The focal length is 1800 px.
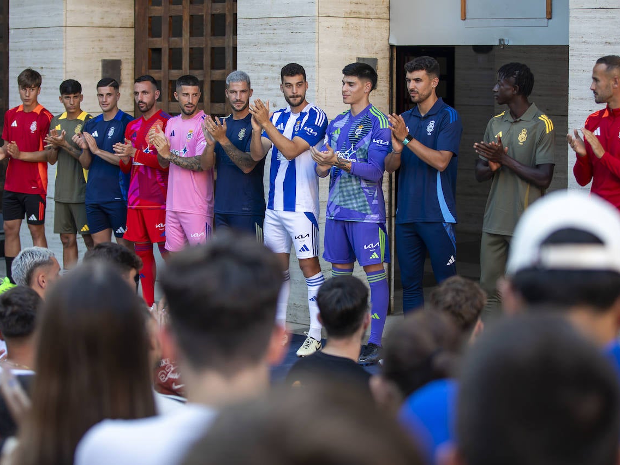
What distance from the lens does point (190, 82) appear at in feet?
46.9

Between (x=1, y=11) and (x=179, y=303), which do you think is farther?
(x=1, y=11)

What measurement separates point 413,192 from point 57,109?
6.61m

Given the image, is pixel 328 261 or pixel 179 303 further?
pixel 328 261

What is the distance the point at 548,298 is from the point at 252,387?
60 cm

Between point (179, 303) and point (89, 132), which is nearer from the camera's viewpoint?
point (179, 303)

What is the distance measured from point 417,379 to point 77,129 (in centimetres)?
1206

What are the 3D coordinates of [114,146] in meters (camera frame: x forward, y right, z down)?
(14.78, -1.60, -0.70)

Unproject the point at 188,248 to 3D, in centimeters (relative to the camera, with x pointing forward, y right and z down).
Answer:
(379, -26, 3)

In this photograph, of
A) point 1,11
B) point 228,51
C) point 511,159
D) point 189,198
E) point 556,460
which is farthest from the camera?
point 1,11

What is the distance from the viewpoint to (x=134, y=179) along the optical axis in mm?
15118

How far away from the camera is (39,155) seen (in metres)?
16.7

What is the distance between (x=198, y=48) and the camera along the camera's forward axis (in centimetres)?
1749

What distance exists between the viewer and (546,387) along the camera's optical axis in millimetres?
2459

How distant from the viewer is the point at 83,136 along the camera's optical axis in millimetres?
15683

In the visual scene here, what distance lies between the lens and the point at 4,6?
849 inches

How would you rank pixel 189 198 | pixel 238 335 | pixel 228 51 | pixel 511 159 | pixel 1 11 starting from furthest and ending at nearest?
pixel 1 11, pixel 228 51, pixel 189 198, pixel 511 159, pixel 238 335

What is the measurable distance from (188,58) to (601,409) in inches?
600

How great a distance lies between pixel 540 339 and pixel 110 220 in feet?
44.3

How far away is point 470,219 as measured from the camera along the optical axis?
25.1 m

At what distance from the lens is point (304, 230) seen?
13.3m

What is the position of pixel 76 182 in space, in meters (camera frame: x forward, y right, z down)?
(16.42, -2.13, -0.45)

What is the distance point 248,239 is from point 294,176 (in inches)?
376
